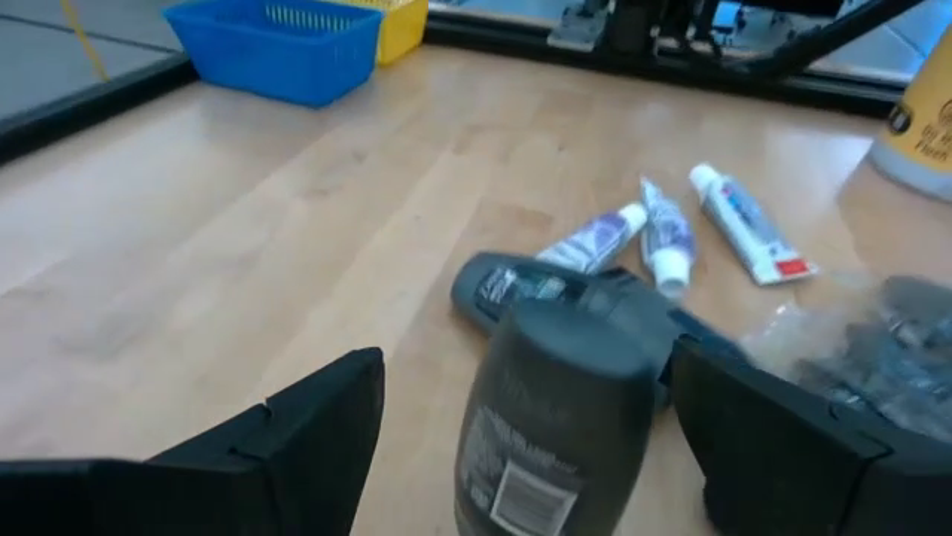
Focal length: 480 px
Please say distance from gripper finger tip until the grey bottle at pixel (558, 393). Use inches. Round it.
approximately 1 inch
